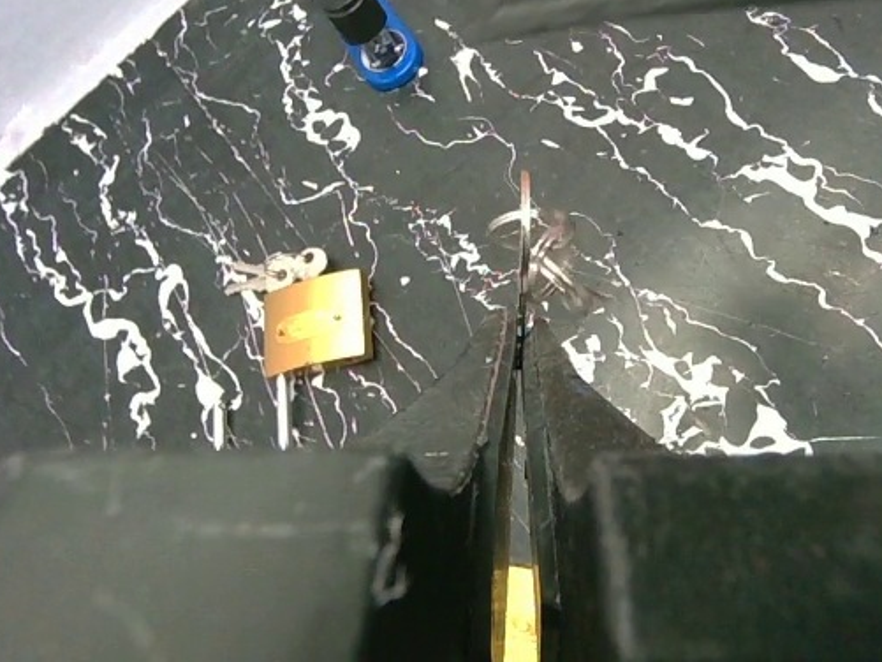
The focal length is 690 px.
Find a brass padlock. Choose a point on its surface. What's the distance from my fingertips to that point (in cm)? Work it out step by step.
Where the fingertips would meet: at (519, 332), depth ~ 14.9 cm
Brass padlock: at (319, 323), depth ~ 34.0 cm
Ahead = object depth - fingertip depth = 34.0 - 14.9 = 19.1 cm
Right of the fingertips ~ -10.1 cm
Down from the fingertips ~ 2.0 cm
Distance = sqrt(ahead**2 + right**2 + down**2) = sqrt(19.1**2 + (-10.1)**2 + 2.0**2) = 21.7 cm
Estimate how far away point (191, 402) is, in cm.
36.3
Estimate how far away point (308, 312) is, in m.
0.343
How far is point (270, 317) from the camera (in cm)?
35.0
